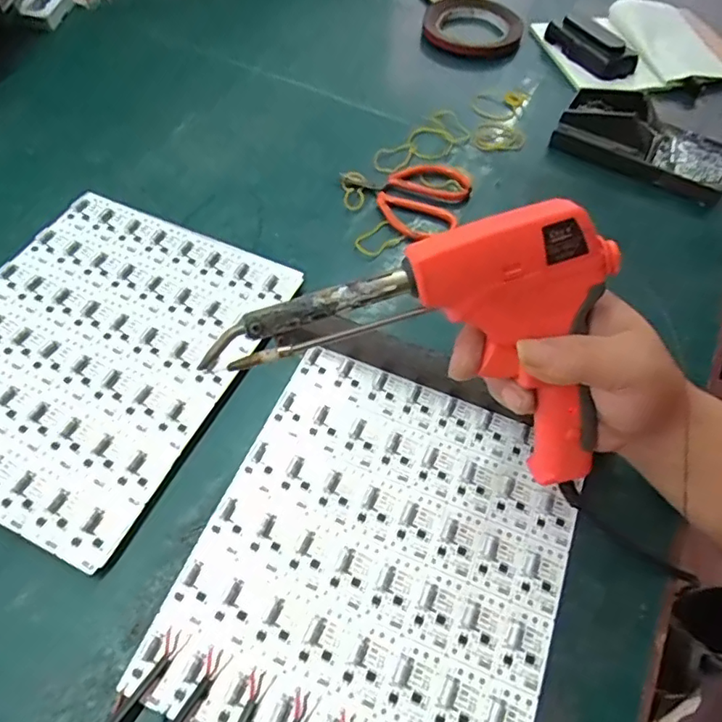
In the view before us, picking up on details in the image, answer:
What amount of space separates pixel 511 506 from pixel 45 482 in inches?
11.14

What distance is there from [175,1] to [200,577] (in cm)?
67.6

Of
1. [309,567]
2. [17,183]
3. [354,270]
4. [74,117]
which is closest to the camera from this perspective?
[309,567]

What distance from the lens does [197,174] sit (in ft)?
1.719

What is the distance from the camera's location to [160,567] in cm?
33.2

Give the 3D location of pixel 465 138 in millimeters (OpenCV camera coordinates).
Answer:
(102, -217, 552)

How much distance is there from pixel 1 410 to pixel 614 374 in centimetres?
36.8

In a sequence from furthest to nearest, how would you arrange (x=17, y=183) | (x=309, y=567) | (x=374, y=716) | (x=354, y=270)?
1. (x=17, y=183)
2. (x=354, y=270)
3. (x=309, y=567)
4. (x=374, y=716)

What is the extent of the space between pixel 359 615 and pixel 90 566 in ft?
0.501

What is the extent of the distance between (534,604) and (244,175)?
42.0 centimetres

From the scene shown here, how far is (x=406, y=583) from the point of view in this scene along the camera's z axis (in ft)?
1.078

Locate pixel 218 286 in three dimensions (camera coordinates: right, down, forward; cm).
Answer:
(-10.8, -5.6, 43.2)

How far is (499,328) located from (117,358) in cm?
26.7

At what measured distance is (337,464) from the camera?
1.199ft

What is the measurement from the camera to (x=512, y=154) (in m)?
0.537

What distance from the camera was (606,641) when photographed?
31.9 centimetres

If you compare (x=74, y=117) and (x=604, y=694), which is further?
(x=74, y=117)

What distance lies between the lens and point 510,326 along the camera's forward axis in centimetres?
26.8

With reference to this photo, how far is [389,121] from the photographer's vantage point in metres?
0.562

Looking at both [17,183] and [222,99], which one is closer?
[17,183]

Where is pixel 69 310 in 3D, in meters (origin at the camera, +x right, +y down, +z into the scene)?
(-0.211, -0.036, 0.417)

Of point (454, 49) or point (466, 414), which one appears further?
point (454, 49)

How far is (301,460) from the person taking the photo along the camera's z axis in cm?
36.5
